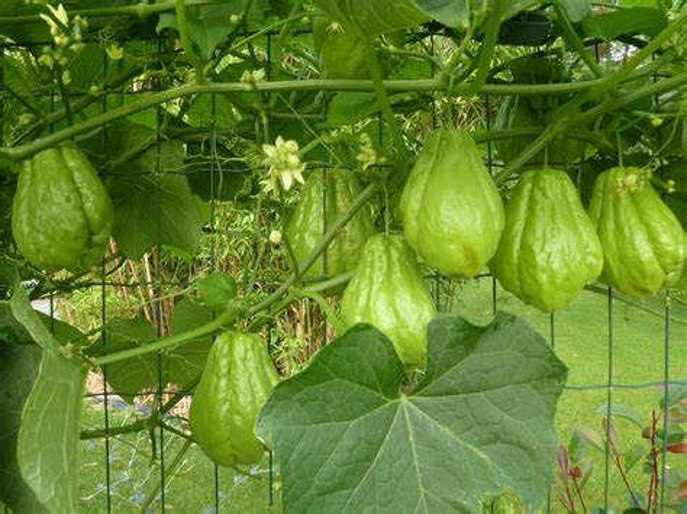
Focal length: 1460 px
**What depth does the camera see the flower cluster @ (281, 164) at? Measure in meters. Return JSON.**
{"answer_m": 1.29}

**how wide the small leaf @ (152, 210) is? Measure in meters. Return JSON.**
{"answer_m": 0.11}

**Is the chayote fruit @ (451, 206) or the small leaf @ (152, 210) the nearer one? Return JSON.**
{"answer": "chayote fruit"}

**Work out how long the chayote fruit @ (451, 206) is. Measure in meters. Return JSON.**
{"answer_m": 0.13}

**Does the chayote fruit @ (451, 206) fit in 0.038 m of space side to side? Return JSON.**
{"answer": false}

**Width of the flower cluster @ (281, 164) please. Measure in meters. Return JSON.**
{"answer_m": 0.04}

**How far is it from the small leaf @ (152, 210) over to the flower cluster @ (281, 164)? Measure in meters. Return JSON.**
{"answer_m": 0.53}

